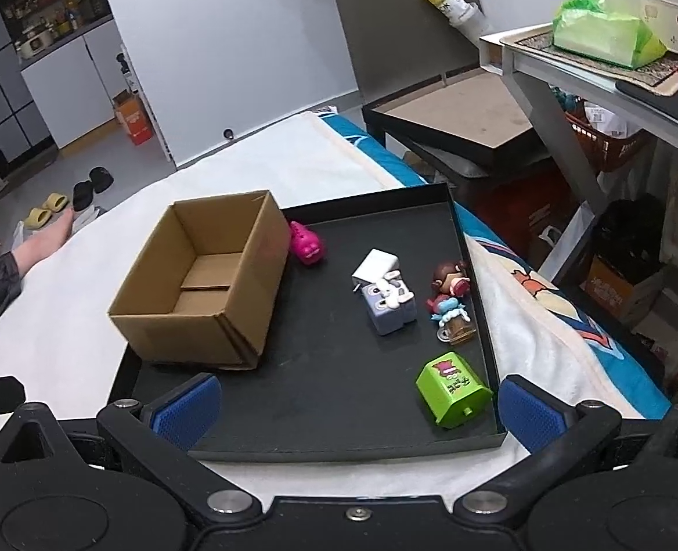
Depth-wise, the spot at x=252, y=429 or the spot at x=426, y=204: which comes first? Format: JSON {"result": "spot at x=252, y=429"}
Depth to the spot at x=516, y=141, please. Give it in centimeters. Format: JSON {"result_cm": 61.5}
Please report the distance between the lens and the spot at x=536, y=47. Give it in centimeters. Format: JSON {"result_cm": 37.2}
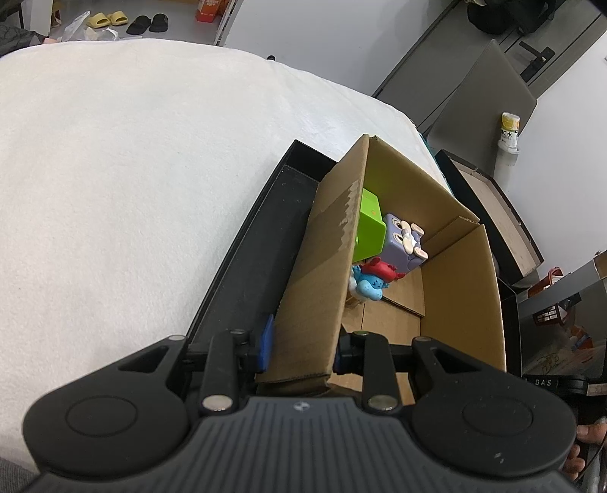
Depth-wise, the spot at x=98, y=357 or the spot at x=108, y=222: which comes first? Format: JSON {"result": "spot at x=98, y=357"}
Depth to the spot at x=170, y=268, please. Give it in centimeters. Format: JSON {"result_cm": 19.1}
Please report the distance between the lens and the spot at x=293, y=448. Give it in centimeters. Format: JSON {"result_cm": 4.7}
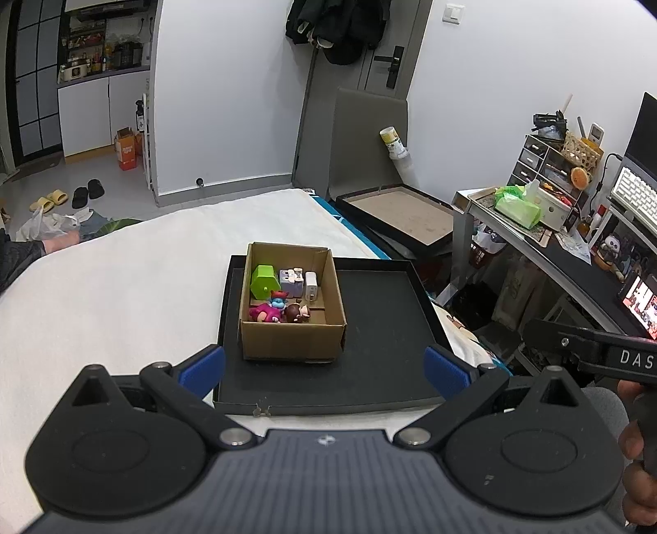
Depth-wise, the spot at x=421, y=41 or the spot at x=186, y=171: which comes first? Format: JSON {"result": "spot at x=421, y=41"}
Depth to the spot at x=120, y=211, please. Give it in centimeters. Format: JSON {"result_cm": 147.6}
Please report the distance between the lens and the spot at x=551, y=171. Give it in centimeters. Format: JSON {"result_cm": 64.0}
